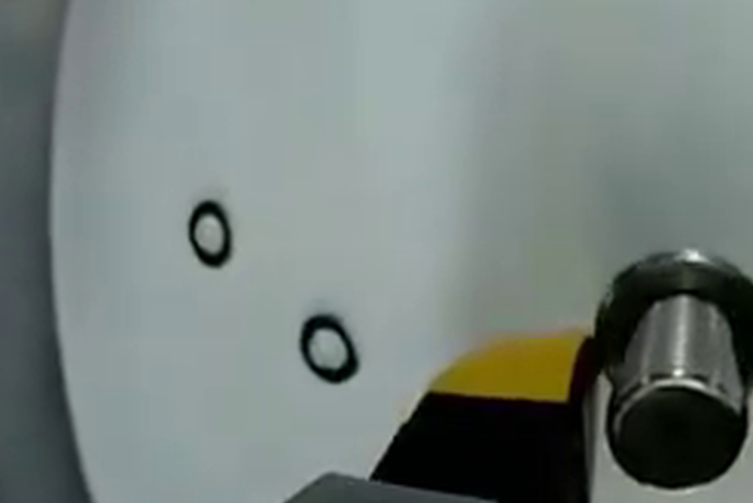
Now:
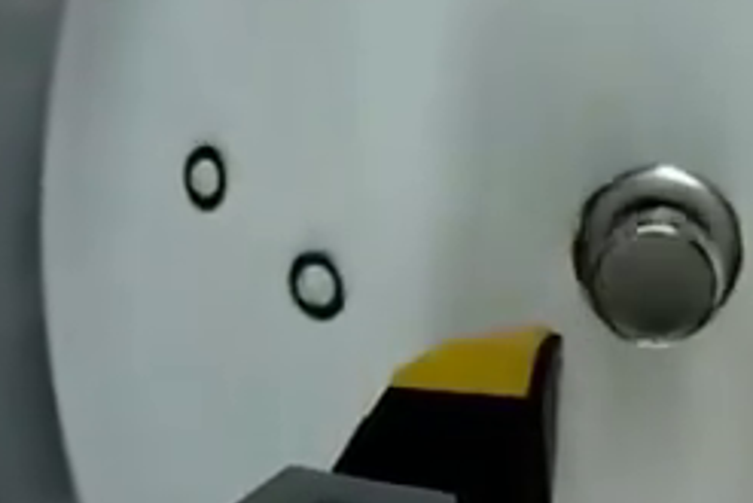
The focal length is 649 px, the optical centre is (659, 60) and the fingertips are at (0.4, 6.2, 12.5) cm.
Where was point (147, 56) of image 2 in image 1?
[145, 99]
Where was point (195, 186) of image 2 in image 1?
[201, 243]
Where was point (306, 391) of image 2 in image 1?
[320, 449]
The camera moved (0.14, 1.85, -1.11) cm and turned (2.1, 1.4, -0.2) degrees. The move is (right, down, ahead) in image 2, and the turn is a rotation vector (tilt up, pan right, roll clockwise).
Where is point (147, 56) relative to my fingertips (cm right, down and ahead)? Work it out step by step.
Same point in image 1: (145, 99)
Lens distortion: too large to triangulate
Depth ≈ 16.2 cm
Right of the camera ≈ -16.6 cm
Down from the camera ≈ -0.1 cm
From the fingertips = (right, down, depth) - fingertips = (-16.6, -0.1, 16.2) - (0.4, 6.2, 12.5) = (-17.0, -6.3, 3.7) cm
Between the fingers? no
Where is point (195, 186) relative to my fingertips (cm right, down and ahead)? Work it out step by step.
Same point in image 1: (201, 243)
Lens distortion: too large to triangulate
Depth ≈ 15.4 cm
Right of the camera ≈ -13.8 cm
Down from the camera ≈ 3.8 cm
From the fingertips = (right, down, depth) - fingertips = (-13.8, 3.8, 15.4) - (0.4, 6.2, 12.5) = (-14.2, -2.4, 2.9) cm
Between the fingers? no
